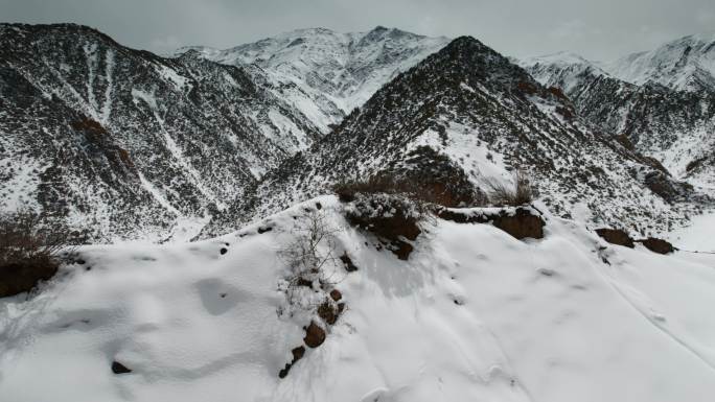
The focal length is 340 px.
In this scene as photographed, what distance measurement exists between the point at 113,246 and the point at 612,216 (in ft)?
63.9

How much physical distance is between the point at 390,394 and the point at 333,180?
1538cm

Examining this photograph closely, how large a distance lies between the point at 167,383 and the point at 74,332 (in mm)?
1323

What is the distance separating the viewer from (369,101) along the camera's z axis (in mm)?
27859

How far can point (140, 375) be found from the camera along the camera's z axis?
12.6 feet

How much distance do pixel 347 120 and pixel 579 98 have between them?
64.7 metres

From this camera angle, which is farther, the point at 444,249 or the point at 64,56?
the point at 64,56

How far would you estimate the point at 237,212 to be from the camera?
2383 cm

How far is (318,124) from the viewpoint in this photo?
78.9 m

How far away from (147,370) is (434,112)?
18.4 metres

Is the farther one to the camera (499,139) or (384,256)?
(499,139)

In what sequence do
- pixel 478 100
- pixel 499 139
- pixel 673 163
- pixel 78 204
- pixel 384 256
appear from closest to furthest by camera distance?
pixel 384 256, pixel 499 139, pixel 478 100, pixel 78 204, pixel 673 163

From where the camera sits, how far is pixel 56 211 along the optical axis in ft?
85.6

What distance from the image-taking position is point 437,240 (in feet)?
21.7

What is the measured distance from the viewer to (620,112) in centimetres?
5619

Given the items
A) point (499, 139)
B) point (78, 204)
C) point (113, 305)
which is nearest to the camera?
point (113, 305)

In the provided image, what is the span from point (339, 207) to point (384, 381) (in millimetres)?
3294

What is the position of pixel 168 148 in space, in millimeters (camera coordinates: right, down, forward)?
(-24054, -6663, 42750)

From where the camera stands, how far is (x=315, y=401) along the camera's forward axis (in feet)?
12.7

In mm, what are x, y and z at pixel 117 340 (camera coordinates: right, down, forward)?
(-2878, 1681, 4023)

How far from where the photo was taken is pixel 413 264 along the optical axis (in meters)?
6.07

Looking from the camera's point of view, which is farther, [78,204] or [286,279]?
[78,204]

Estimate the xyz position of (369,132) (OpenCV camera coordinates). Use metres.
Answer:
(0.83, -4.74, 23.03)
